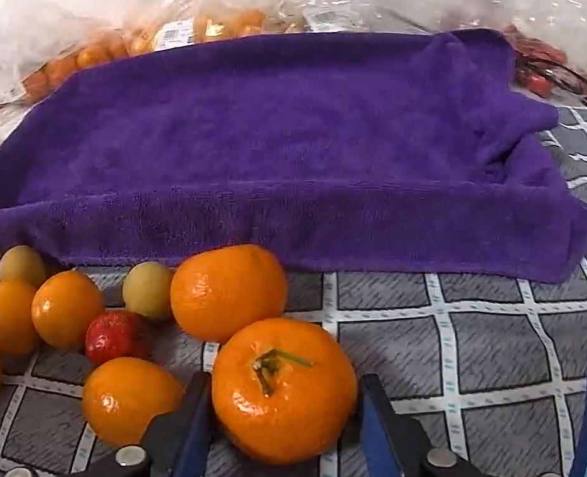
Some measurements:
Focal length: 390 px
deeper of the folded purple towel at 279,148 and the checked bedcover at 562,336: the folded purple towel
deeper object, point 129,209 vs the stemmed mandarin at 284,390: point 129,209
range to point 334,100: 25.5 cm
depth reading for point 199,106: 26.9 cm
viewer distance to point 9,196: 20.4 cm
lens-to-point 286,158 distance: 20.9 cm
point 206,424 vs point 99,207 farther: point 99,207
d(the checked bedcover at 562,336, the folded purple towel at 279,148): 17.2 cm
